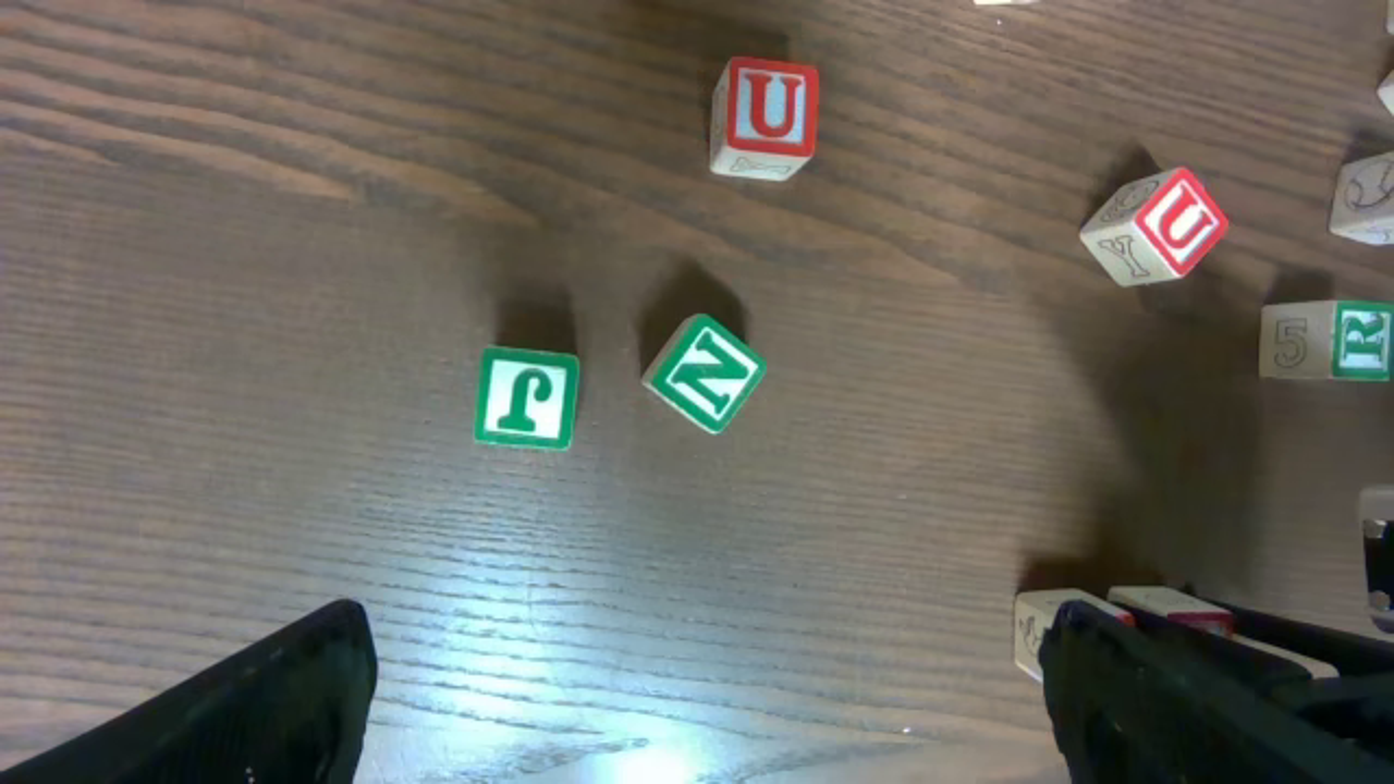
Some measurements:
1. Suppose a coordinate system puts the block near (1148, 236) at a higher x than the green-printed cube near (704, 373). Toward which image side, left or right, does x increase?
right
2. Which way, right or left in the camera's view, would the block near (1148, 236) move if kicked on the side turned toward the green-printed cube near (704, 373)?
right
